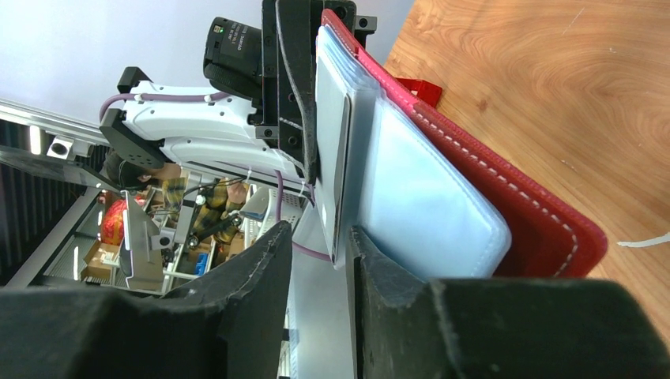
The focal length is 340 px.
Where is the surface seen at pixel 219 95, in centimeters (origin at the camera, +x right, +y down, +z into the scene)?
(-12.9, -10.6, 38.8)

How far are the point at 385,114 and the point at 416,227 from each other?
0.123 feet

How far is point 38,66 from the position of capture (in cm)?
65.7

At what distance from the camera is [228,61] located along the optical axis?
0.294m

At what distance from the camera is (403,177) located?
0.106m

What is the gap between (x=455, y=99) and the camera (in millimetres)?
416

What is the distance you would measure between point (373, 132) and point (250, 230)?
966 millimetres

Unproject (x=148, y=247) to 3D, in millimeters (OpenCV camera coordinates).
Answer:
(-425, 140, 784)

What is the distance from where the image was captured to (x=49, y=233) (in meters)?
3.888

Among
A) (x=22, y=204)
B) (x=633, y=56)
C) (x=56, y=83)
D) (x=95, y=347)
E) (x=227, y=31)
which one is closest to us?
(x=95, y=347)

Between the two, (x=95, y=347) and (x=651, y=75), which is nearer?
(x=95, y=347)

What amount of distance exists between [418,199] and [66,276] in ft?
16.166

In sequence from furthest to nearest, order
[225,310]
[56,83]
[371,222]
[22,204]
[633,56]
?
[22,204] → [56,83] → [633,56] → [371,222] → [225,310]

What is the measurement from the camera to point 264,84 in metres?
0.242

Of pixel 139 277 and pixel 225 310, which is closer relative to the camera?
pixel 225 310

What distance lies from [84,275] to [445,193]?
4.873m

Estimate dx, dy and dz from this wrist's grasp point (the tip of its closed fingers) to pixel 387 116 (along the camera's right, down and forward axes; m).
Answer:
(0.024, -0.041, -0.040)

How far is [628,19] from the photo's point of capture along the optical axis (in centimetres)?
24.4

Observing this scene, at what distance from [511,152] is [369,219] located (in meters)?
0.241

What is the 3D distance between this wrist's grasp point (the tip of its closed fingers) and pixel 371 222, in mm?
29

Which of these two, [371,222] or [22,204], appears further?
[22,204]

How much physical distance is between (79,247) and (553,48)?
487.8 cm

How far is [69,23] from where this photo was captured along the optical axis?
0.620m

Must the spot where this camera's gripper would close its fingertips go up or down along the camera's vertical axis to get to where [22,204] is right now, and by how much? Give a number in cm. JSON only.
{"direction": "down", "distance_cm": 16.1}

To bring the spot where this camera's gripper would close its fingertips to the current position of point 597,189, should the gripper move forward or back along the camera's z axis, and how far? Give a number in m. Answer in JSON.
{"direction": "forward", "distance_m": 0.083}

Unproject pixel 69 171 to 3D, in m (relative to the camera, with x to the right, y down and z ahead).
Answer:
(-0.543, -0.033, 0.697)

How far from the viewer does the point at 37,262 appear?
12.117 feet
